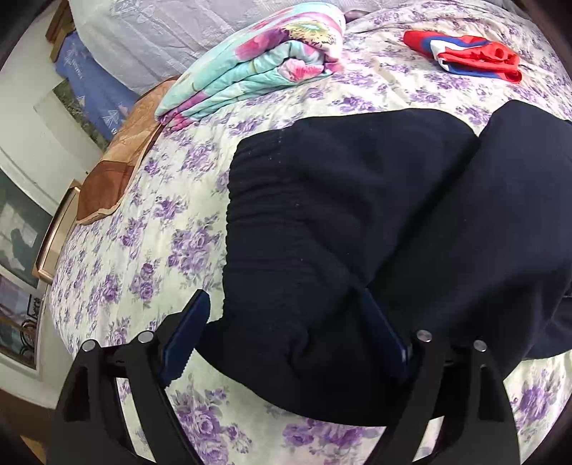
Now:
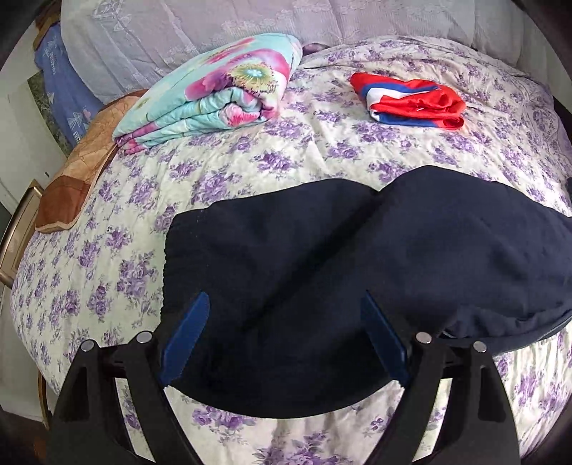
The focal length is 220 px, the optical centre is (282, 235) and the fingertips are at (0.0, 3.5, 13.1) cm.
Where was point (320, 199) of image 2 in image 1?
[432, 129]
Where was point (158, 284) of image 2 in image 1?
[222, 250]
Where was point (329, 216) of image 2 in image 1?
[442, 153]
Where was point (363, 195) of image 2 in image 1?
[467, 133]
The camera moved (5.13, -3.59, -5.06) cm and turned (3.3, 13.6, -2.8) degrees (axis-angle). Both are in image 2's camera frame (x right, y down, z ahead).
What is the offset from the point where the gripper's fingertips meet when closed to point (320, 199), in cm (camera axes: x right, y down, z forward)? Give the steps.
Match in image 1: (432, 129)
Lens distortion: too large to triangulate
Depth: about 19.6 cm
Right of the camera = (x - centre x) * depth / focal length = (320 - 282) * 19.6 / 220 = 3.4 cm
Down from the camera = (y - centre y) * depth / focal length = (199 - 235) * 19.6 / 220 = -3.2 cm
Offset = (right, down, depth) - fingertips = (3.4, -3.2, 19.6) - (0.0, 3.5, 13.1) = (3.4, -6.7, 6.5) cm
Is that point where the fingertips would close? no
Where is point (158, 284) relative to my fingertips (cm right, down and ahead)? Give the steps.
Match in image 1: (222, 250)
Lens distortion: too large to triangulate
Depth: about 21.8 cm
Right of the camera: about -14.2 cm
Down from the camera: about 5.6 cm
Offset = (right, down, depth) - fingertips = (-14.2, 5.6, 21.8) - (0.0, 3.5, 13.1) = (-14.2, 2.1, 8.7) cm
Is that point where the fingertips would close? no
